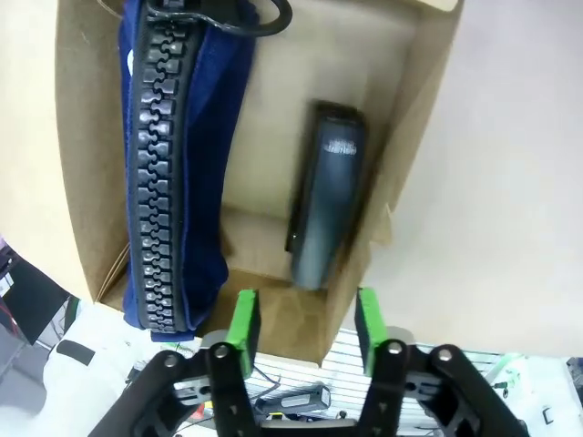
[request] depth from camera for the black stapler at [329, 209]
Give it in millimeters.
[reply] 196
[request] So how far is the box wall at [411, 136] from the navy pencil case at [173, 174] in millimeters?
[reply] 110
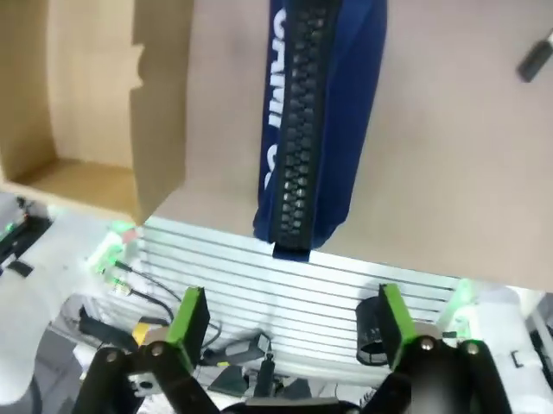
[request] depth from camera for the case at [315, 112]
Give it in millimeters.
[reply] 157
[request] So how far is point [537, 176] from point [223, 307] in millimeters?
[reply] 562
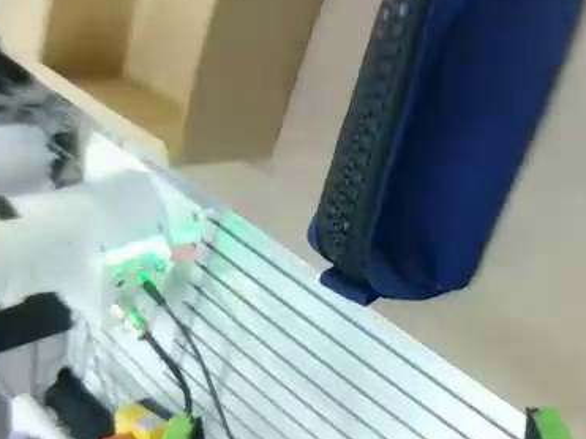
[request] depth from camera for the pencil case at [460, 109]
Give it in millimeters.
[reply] 239
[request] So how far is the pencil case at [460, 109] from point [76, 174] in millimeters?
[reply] 2239
